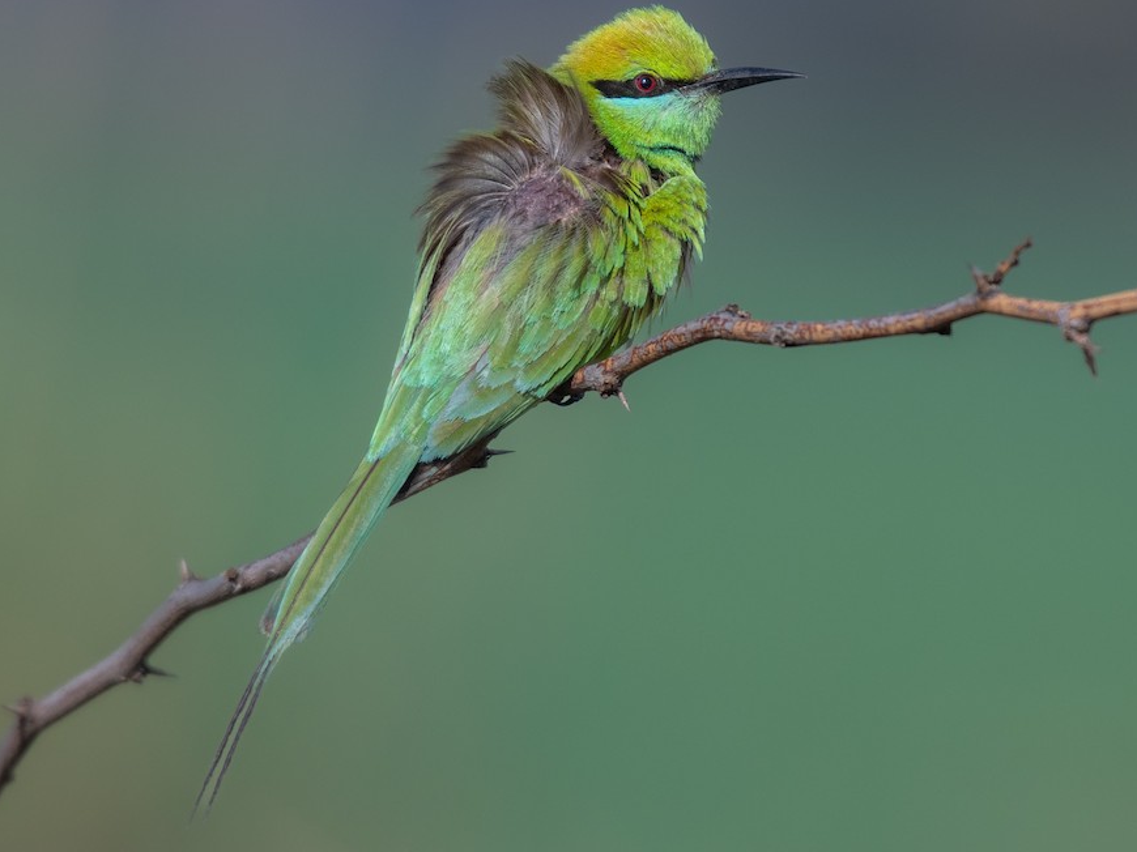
Across, is the bird bigger than 0.11 m? (Y/N)
=> N
Give me the longest visible dimension of the bird. Answer in a sentence.
=> I make the bird about 0.195 m.
camera to the bird distance pls
Tell me briefly.
=> 0.428 m from the camera.
